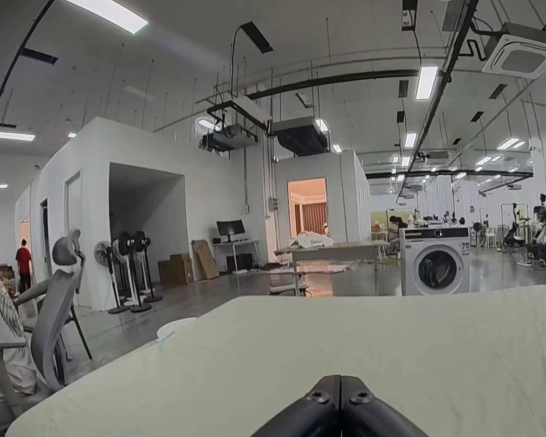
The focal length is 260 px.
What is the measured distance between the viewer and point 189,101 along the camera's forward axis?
7.604 metres

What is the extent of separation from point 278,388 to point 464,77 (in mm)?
8492

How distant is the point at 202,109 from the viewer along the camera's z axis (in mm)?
7779

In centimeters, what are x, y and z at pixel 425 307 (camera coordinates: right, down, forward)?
(53.3, 30.7, 77.3)

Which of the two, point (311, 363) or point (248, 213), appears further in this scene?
point (248, 213)

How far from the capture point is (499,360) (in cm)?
33.7

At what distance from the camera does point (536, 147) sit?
14.346 feet

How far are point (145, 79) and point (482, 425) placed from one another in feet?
26.658

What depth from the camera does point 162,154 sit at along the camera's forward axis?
5093 mm

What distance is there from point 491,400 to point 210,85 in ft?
26.655

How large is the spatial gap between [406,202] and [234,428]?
8.687m

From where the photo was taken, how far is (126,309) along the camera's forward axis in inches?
137.94

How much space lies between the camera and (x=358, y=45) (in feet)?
16.961

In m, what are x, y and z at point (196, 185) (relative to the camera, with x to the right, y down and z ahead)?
(-1.788, -0.791, 5.991)

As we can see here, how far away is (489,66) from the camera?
2.559 metres

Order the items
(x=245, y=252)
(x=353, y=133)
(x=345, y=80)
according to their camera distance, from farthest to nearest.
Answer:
(x=353, y=133) → (x=245, y=252) → (x=345, y=80)

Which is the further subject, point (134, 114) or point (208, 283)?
point (134, 114)

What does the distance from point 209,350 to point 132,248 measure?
3.381m

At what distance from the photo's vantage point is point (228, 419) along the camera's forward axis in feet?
1.133

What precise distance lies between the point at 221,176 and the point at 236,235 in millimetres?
1583

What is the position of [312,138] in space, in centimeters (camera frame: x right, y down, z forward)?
(89.9, -199.9, 633.2)

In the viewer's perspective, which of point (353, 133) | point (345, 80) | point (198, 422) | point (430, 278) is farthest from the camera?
point (353, 133)
